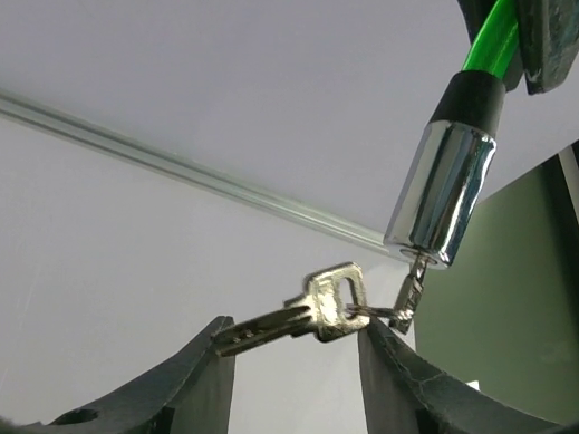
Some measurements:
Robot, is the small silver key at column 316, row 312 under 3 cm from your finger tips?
yep
